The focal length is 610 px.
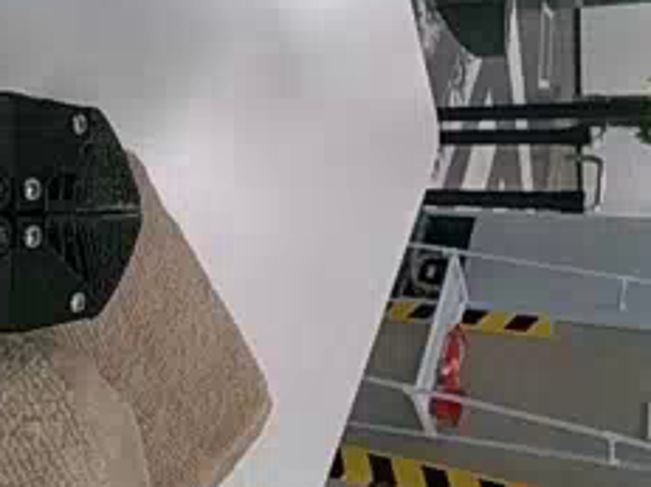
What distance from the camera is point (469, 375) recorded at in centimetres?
219.2

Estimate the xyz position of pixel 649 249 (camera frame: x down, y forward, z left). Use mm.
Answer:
(22, 2337, -1261)

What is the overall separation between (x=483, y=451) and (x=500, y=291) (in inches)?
25.59

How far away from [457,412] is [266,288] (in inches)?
66.13

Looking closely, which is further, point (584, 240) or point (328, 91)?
point (584, 240)

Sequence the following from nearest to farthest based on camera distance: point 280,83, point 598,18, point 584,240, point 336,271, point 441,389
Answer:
1. point 280,83
2. point 336,271
3. point 441,389
4. point 584,240
5. point 598,18

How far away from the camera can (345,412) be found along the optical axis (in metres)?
0.49

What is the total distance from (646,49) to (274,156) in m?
10.38

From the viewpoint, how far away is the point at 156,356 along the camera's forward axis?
265 millimetres

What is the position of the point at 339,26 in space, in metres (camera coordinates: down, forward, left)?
(-0.159, 0.439, -0.010)

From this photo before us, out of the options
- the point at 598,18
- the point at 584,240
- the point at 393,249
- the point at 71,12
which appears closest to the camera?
the point at 71,12

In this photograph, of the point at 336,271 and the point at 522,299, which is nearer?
the point at 336,271

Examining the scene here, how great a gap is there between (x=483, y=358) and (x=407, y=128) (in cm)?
179.5

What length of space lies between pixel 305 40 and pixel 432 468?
186.2 cm

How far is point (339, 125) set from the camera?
44.8 centimetres

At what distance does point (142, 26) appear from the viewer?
271 mm

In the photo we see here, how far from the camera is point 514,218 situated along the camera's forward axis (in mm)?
2643

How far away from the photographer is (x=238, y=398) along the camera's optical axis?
29.8 centimetres

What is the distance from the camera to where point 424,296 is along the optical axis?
2511mm

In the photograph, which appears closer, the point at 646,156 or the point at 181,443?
the point at 181,443

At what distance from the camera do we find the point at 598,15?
923.0 centimetres

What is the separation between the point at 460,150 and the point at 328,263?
3.71 metres

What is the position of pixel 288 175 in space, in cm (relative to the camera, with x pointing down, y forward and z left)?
(-4.3, 39.0, 2.3)
